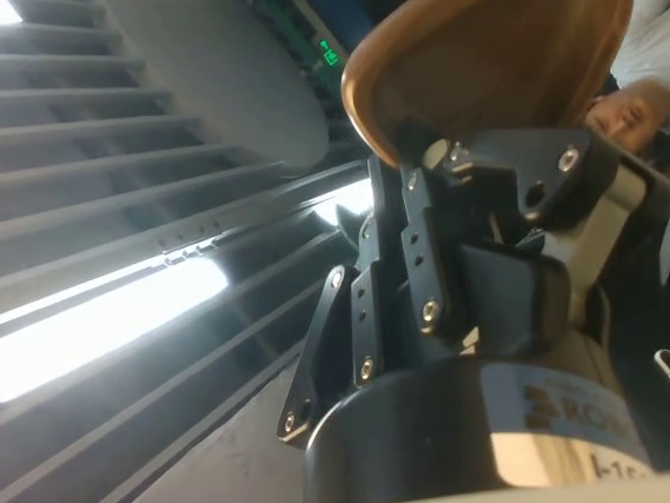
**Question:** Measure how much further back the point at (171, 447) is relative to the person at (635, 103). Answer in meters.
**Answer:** 0.52 meters.

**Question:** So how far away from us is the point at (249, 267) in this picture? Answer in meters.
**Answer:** 3.11 meters.

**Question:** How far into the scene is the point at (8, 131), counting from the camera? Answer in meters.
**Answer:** 2.52 meters.

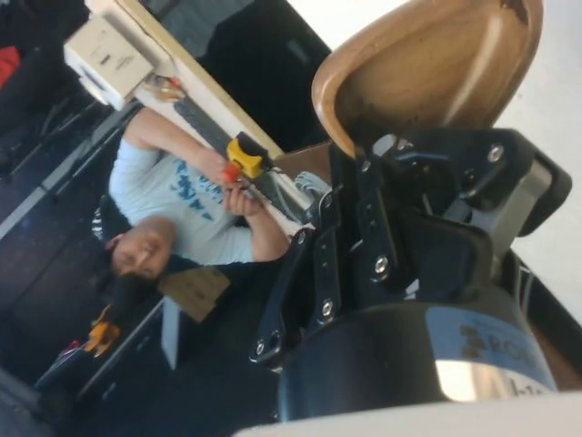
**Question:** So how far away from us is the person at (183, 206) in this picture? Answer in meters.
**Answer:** 1.76 meters.

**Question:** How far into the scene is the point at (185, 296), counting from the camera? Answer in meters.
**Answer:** 3.17 meters.

